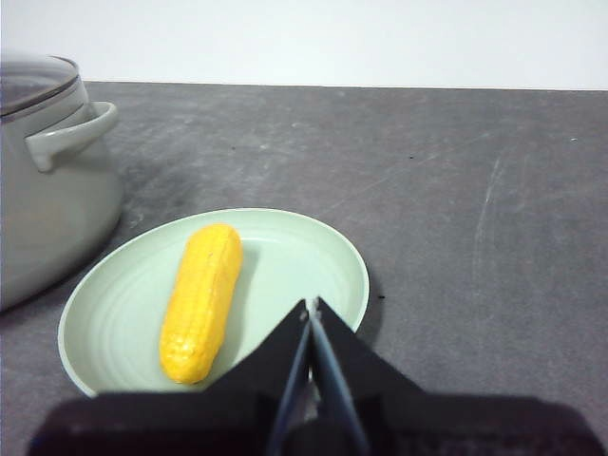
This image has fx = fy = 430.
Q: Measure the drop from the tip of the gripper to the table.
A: about 121 mm
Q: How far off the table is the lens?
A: about 216 mm
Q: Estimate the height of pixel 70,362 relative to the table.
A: about 25 mm
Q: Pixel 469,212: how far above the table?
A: about 0 mm
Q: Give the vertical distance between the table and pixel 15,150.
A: about 118 mm
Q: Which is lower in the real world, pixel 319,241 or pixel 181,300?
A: pixel 319,241
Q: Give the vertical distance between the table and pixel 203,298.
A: about 39 mm
